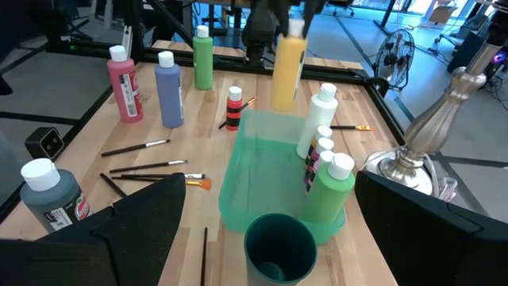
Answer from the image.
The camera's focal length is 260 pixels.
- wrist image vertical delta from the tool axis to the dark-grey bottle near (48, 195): 0.092 m down
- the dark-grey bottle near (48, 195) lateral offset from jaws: 0.224 m to the left
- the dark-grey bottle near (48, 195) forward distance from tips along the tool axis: 0.132 m
